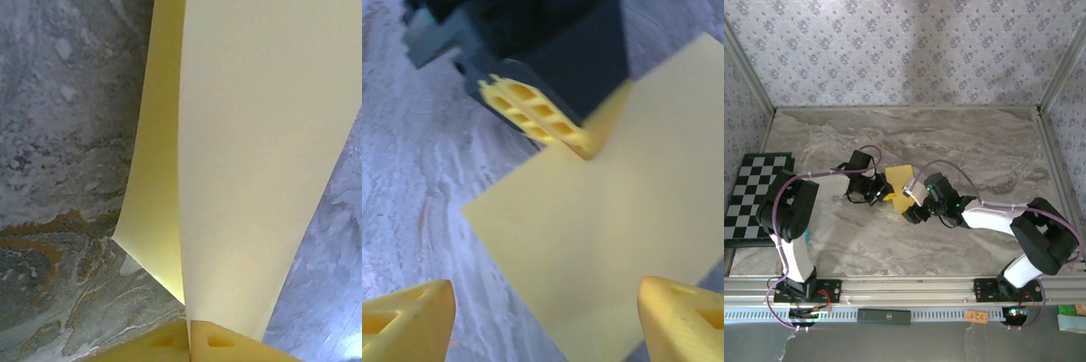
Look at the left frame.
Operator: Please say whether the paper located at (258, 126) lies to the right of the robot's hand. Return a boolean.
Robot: True
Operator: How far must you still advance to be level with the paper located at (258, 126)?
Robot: 1.1 in
